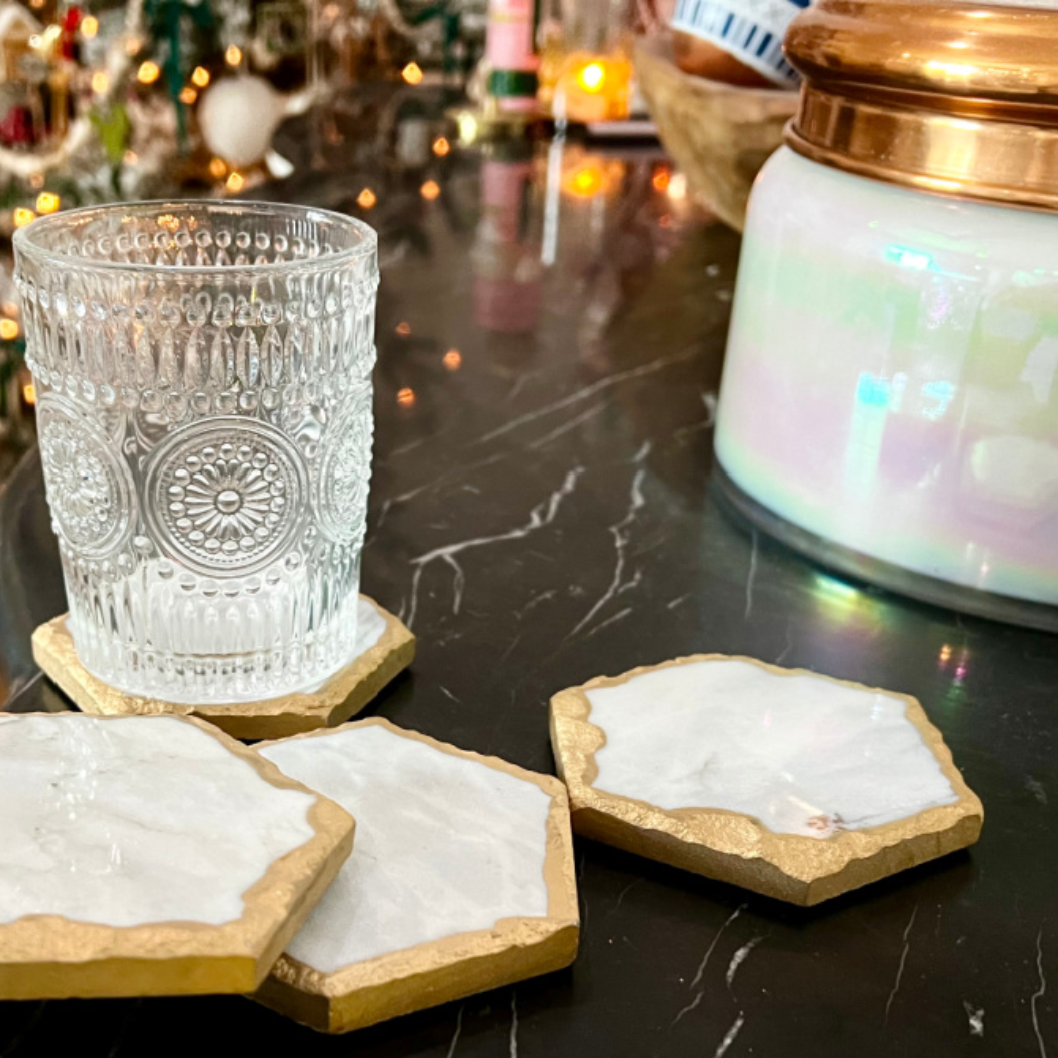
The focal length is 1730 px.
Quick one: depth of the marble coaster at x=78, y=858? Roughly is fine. 310 millimetres
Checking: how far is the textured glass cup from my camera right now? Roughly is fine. 368 millimetres
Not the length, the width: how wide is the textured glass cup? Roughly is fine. 73 millimetres
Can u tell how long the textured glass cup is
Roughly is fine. 110 millimetres
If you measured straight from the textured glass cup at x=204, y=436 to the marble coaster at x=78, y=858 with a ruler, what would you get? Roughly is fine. 101 millimetres
